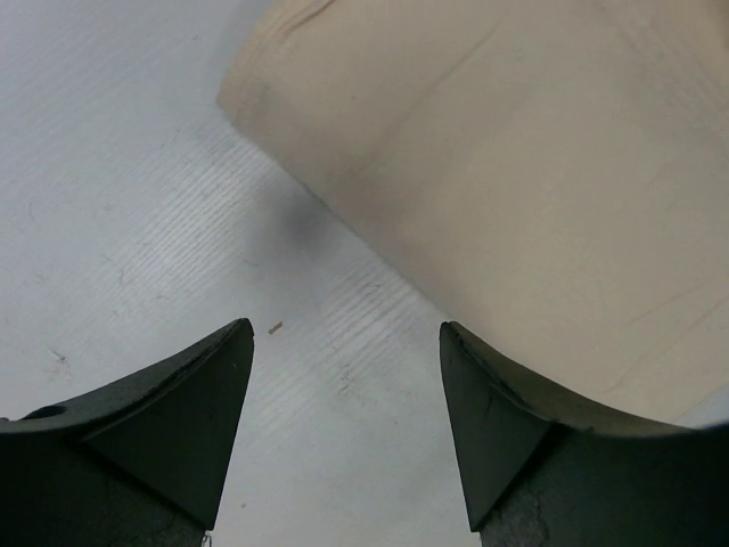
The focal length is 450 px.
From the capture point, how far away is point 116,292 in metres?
0.252

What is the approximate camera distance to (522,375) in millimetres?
97

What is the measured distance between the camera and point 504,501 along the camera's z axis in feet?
0.273

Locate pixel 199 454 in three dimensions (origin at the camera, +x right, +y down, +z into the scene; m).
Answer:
(-0.038, 0.041, 0.105)

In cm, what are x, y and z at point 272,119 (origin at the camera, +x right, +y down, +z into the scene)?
(-4.9, -8.8, 24.7)

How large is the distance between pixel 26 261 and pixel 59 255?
0.017 m

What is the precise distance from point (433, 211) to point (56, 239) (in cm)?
21.2

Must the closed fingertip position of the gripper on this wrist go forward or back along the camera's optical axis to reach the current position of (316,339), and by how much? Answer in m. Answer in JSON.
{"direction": "forward", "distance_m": 0.127}

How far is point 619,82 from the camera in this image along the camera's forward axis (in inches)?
10.45

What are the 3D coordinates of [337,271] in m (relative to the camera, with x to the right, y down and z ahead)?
(-0.015, -0.004, 0.271)

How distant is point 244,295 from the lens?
264mm

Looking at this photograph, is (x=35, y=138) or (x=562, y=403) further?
(x=35, y=138)

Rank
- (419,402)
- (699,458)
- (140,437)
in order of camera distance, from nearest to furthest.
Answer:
(699,458), (140,437), (419,402)

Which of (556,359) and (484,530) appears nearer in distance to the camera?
(484,530)

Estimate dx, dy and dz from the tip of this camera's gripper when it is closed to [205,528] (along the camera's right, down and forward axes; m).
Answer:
(-0.033, 0.044, -0.041)

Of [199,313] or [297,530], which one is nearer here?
[199,313]

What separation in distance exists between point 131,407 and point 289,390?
20.7cm

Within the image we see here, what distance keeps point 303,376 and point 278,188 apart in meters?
0.115

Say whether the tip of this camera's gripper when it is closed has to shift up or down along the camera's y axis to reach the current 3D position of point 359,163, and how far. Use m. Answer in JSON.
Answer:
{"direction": "up", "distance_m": 0.084}

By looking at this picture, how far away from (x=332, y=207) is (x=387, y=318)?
77 millimetres

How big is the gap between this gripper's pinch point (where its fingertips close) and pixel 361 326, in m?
0.131

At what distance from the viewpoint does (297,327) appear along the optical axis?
0.273 metres

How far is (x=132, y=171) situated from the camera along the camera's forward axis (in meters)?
0.242

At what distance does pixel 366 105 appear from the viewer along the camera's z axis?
0.251 m

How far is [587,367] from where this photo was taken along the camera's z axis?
0.993 feet

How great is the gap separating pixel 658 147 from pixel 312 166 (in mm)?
215

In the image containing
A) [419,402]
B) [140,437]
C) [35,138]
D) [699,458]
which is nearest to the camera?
[699,458]
